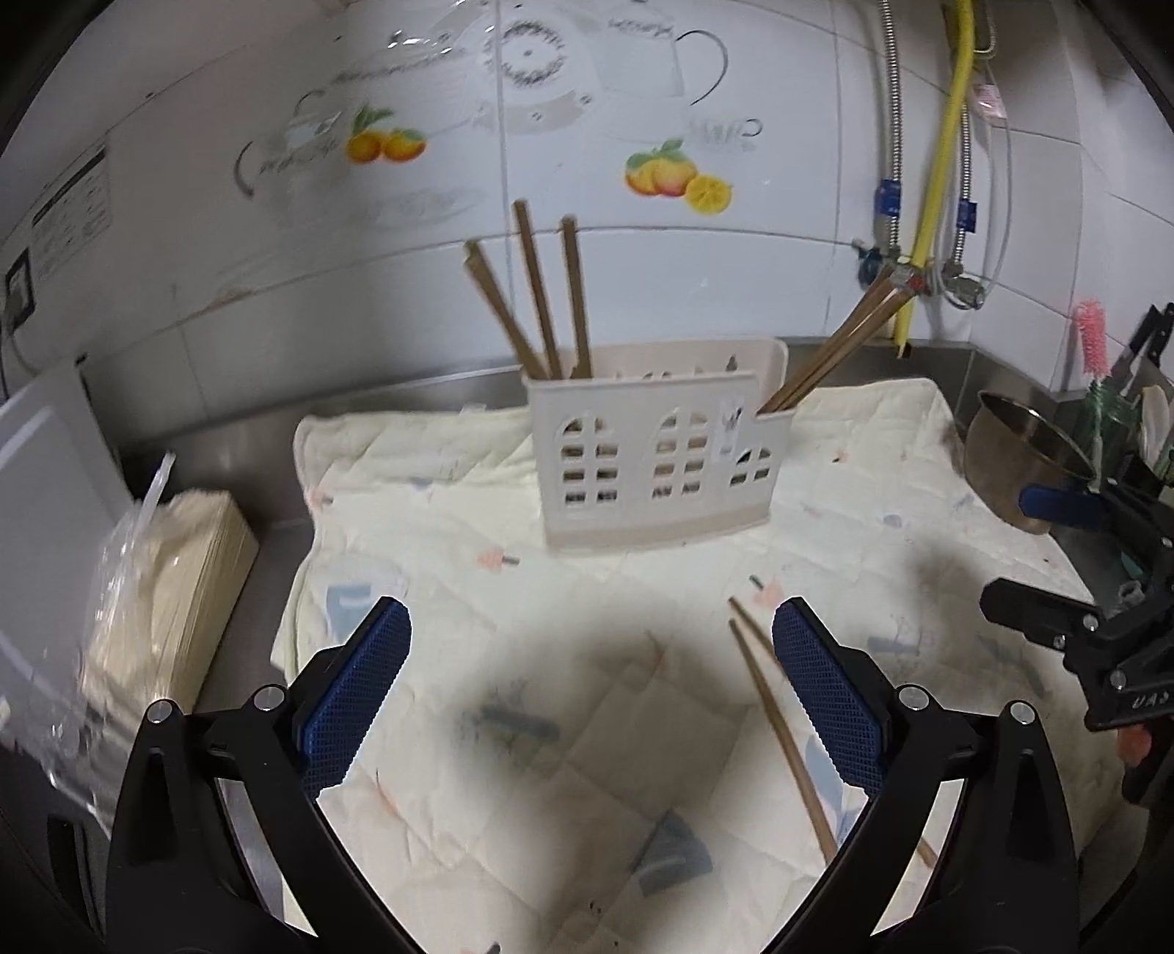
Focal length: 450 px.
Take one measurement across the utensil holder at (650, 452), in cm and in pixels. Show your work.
Real size ≈ 15.1 cm
Edges: (654, 344), (677, 540)
Size in pixels = √((677 - 654)² + (540 - 344)²) = 197 px
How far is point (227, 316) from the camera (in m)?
0.290
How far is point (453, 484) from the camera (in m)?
0.382
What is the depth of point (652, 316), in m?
0.393
